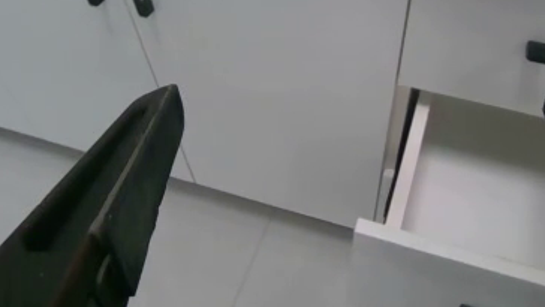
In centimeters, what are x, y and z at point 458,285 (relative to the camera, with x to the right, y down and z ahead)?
(20.4, 14.5, 53.5)

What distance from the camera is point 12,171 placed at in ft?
4.207

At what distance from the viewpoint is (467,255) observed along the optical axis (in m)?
0.498

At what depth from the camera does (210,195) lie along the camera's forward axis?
1197mm

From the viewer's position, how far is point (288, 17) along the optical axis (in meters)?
0.618

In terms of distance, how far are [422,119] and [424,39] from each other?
126mm

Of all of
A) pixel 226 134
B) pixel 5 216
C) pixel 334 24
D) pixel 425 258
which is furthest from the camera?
pixel 5 216

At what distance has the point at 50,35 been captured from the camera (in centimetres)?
84.1

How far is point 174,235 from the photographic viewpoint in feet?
3.766

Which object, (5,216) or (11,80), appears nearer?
(11,80)

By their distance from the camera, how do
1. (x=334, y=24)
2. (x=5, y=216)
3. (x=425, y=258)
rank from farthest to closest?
(x=5, y=216) > (x=334, y=24) > (x=425, y=258)

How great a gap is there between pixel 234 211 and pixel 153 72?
1.473ft

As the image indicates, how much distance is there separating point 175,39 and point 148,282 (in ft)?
1.900

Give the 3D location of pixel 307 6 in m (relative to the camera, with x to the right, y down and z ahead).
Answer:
(0.042, -0.179, 0.592)

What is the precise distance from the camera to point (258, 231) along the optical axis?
1.136m

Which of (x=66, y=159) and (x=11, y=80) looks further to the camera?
(x=66, y=159)

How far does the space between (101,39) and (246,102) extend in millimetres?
246

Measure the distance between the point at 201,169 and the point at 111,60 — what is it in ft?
0.961

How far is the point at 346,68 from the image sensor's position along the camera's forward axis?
65.3 cm

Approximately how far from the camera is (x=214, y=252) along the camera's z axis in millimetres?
1119

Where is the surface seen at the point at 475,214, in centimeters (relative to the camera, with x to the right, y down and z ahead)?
(29.9, 9.1, 71.1)

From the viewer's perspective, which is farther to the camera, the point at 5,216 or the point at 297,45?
the point at 5,216

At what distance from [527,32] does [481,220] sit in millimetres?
309
